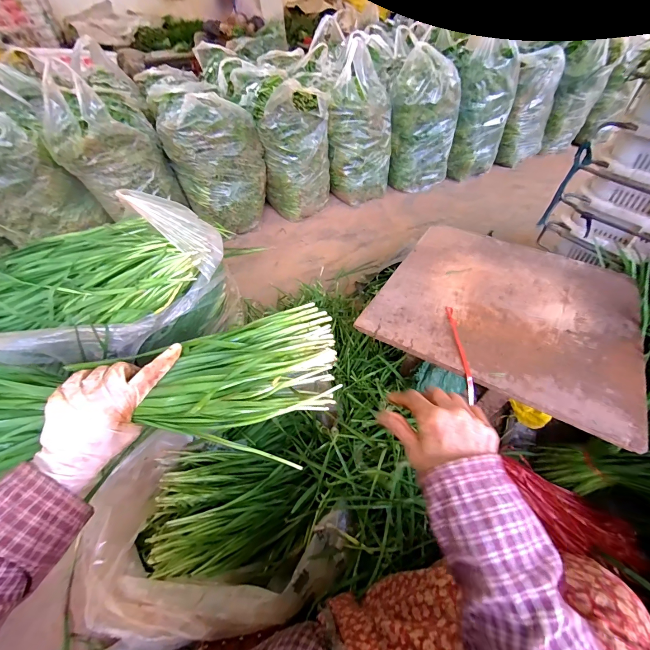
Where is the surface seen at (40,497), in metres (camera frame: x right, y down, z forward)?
(-0.254, 0.155, 0.277)

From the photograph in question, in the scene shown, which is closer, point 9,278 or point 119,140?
point 9,278

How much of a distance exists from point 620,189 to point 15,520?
113.8 centimetres

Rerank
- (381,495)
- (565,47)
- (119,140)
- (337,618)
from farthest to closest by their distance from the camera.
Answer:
1. (565,47)
2. (119,140)
3. (381,495)
4. (337,618)

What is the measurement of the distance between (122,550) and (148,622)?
11.7 centimetres

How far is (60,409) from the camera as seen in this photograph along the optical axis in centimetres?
29.9

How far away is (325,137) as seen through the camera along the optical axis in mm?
1323

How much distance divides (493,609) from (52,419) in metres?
0.414

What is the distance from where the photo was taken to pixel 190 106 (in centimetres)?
108.6

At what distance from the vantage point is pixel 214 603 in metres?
0.454

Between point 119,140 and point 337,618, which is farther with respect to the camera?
point 119,140

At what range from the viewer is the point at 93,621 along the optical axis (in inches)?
17.49

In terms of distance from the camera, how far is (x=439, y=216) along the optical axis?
5.066 ft

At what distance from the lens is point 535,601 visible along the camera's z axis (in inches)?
8.28

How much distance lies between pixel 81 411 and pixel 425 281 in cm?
58.3

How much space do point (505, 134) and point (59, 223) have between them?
2145 millimetres

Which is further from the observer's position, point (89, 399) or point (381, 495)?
point (381, 495)

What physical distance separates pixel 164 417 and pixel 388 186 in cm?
161.7

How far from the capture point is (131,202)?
49.8 centimetres

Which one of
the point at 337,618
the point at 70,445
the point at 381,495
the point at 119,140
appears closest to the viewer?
the point at 70,445

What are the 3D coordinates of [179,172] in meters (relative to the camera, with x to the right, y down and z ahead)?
(-0.577, -0.602, 1.226)

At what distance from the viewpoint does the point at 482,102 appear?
1.457 meters

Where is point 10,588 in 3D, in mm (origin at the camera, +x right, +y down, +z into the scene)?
(-272, 227, 267)
